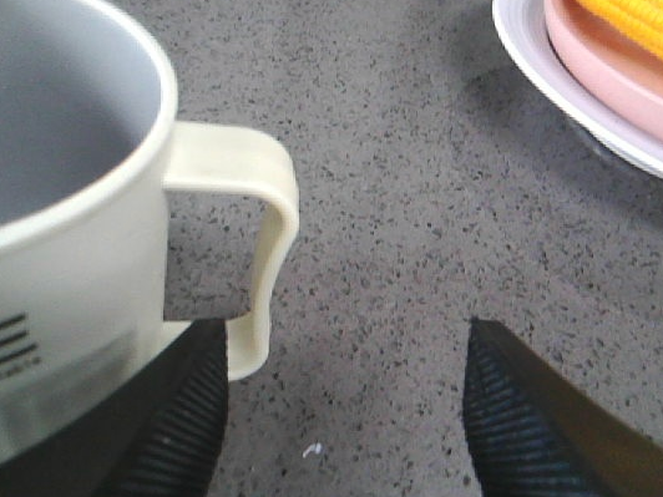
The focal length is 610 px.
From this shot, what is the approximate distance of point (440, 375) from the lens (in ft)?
0.65

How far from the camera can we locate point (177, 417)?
0.09m

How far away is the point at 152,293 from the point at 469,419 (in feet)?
0.23

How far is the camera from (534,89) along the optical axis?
32.5 centimetres

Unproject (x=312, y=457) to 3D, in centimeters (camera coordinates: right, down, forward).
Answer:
(-0.5, 5.7, 17.3)

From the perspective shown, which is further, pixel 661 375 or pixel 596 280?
pixel 596 280

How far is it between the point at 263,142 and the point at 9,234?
55 mm

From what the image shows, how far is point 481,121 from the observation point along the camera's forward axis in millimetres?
297

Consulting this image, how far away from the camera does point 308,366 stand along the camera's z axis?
191 millimetres

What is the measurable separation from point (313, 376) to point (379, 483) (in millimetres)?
36

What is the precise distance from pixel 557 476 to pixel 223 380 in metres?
0.06

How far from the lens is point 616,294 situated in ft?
0.77

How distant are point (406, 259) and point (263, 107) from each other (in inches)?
3.92

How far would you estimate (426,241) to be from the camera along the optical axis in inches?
9.30

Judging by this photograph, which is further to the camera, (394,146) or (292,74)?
(292,74)

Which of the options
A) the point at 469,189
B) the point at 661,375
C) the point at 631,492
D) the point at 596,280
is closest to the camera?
the point at 631,492

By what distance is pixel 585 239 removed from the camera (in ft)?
0.83

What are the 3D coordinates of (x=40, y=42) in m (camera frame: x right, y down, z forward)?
(-0.064, -0.045, 0.135)

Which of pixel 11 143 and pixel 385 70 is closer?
pixel 11 143

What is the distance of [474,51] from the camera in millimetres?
342

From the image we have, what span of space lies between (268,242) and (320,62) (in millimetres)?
193

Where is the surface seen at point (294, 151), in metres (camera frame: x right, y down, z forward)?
(-0.015, -0.041, 0.257)

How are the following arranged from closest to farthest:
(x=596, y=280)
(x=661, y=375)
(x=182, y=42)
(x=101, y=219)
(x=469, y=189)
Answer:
(x=101, y=219) → (x=661, y=375) → (x=596, y=280) → (x=469, y=189) → (x=182, y=42)
